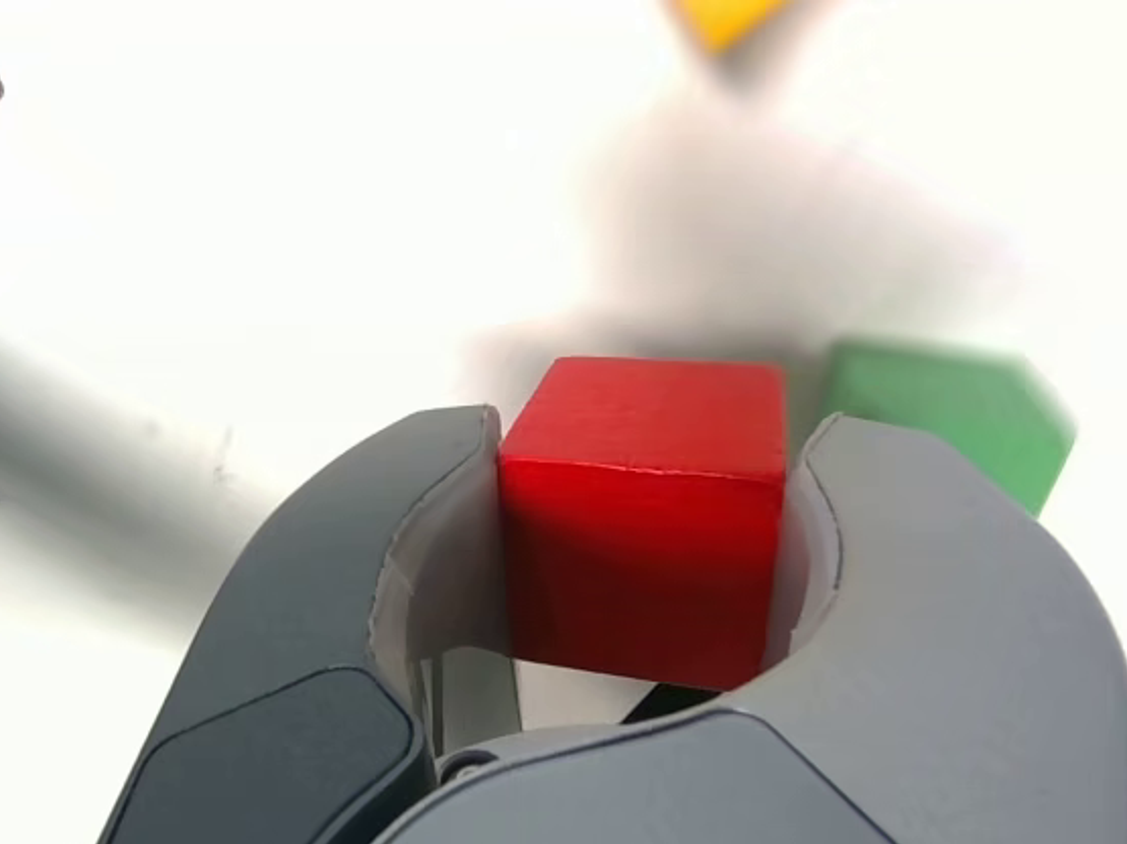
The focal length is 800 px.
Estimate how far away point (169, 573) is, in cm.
28.4
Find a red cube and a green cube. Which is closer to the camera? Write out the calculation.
Red cube: at (602, 546), depth: about 11.4 cm
Green cube: at (985, 404), depth: about 16.2 cm
Compare the depths: 11.4 < 16.2
Closer: red cube
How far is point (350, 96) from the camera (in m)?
0.186
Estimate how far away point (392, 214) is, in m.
0.198
